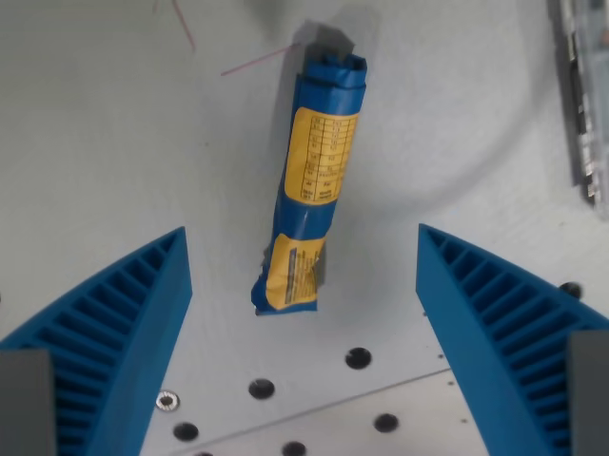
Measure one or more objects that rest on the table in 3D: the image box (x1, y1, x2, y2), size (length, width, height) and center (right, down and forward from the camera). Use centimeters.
- blue rolled wrapper: [251, 54, 366, 314], [14.7, 3.5, 3.8], [0.0, -2.0, 31.5] cm

